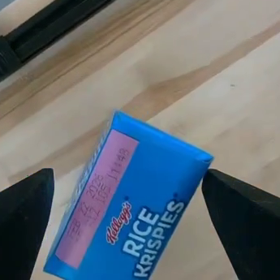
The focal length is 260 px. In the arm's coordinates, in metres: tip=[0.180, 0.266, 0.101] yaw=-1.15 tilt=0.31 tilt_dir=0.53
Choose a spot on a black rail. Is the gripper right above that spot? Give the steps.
Black rail: at (9, 48)
Going straight down, the gripper lands at: (132, 181)
Offset right in the picture ≈ -0.083 m
Offset up in the picture ≈ 0.078 m
Picture right, in the arm's axes = (cos(yaw), sin(yaw)) = (cos(-1.15), sin(-1.15)) = (0.408, -0.913)
Picture up, in the arm's axes = (-sin(yaw), cos(yaw)) = (0.913, 0.408)
Move = offset right × picture right + offset up × picture up = -0.083 × (0.408, -0.913) + 0.078 × (0.913, 0.408) = (0.037, 0.108) m
Goal = tip + move = (0.180, 0.266) + (0.037, 0.108) = (0.217, 0.374) m
Distance to move = √(0.037² + 0.108²) = 0.114 m
Lined up (within 0.02 m)? 0.114 ≥ 0.02, so no
